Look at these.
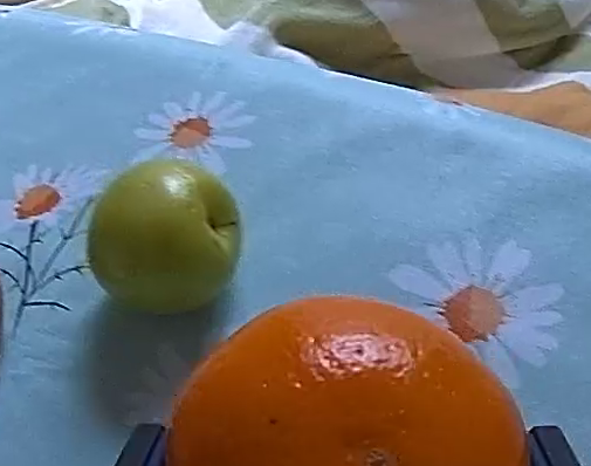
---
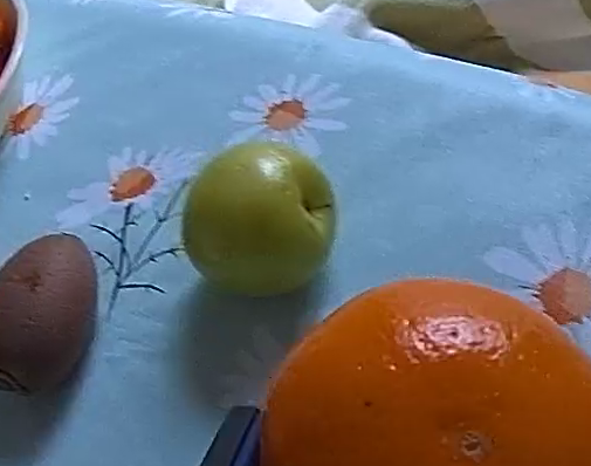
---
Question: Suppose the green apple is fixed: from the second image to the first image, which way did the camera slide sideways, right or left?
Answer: right

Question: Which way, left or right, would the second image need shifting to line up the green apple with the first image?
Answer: left

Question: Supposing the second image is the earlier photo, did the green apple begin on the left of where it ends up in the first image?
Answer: no

